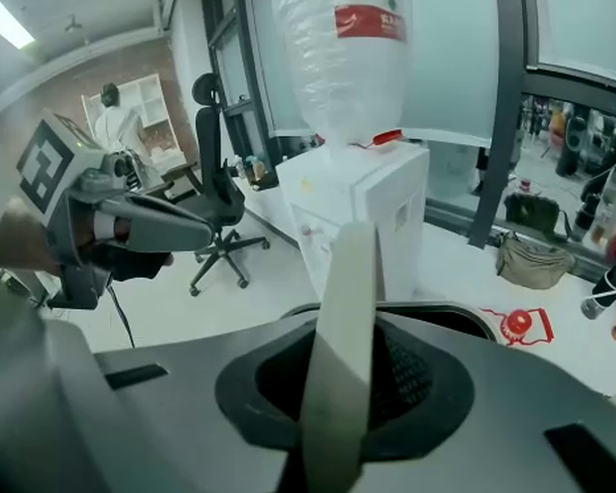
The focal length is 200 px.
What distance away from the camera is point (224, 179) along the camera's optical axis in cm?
116.6

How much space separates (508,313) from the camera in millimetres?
452

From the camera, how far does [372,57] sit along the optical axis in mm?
230

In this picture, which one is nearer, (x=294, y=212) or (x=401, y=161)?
(x=401, y=161)

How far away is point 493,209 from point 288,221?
1222mm

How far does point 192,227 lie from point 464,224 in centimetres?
98.3

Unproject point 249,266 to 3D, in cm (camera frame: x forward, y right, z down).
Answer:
(155.0, -45.1, 15.5)

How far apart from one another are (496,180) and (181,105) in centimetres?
384.4

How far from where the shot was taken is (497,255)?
1.977 ft

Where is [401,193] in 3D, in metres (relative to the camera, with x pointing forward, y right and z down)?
(0.376, 0.195, -0.109)

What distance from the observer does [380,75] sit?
0.829ft

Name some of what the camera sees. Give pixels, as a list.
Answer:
- pale handle strip (343,324)

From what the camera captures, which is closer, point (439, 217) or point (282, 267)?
point (439, 217)

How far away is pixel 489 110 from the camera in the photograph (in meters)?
0.411

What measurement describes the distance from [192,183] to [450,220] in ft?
5.798

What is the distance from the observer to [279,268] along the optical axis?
1466mm

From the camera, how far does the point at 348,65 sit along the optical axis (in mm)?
245

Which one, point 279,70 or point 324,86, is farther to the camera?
point 279,70
